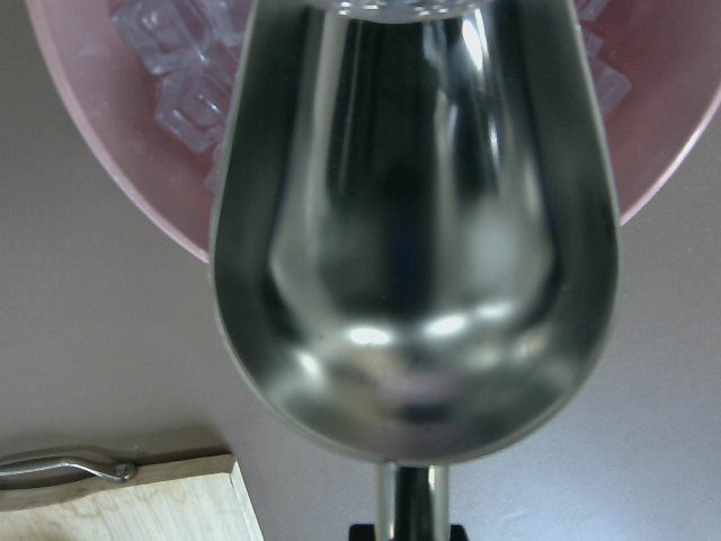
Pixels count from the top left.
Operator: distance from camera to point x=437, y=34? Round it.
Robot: Point x=437, y=34 sits about 15 cm away.
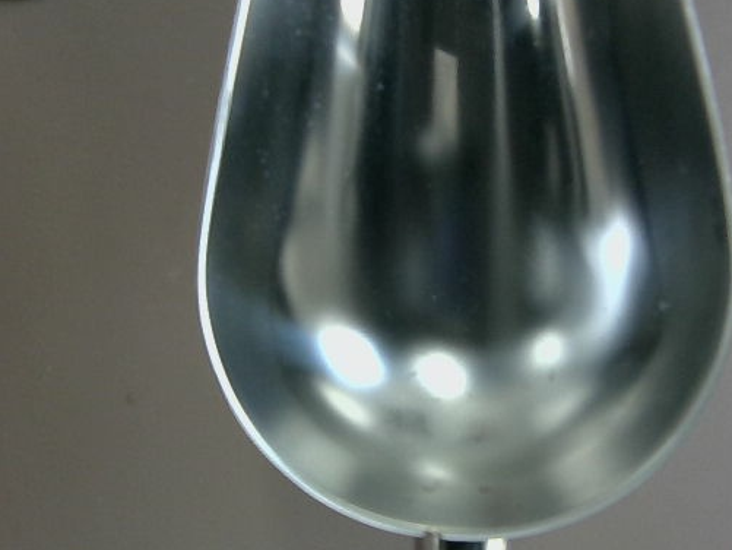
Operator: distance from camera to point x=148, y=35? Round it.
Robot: Point x=148, y=35 sits about 27 cm away.
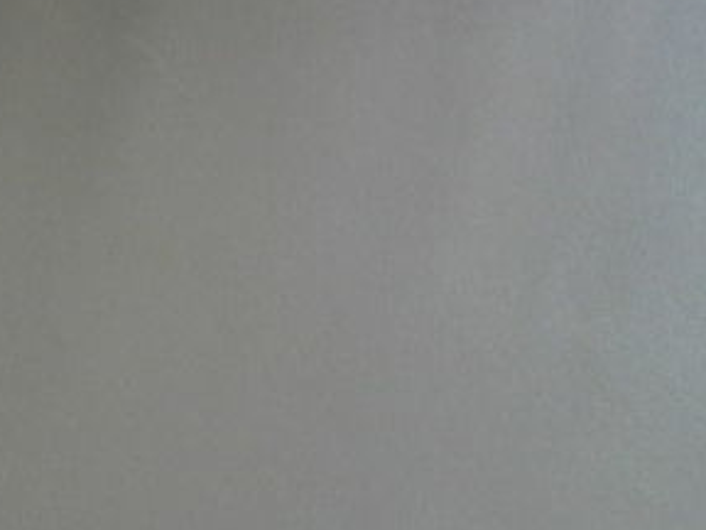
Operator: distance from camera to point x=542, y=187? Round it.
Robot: Point x=542, y=187 sits about 38 cm away.
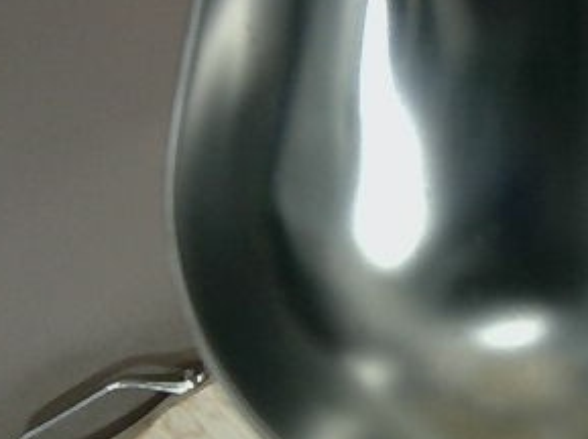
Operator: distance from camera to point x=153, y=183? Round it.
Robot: Point x=153, y=183 sits about 36 cm away.
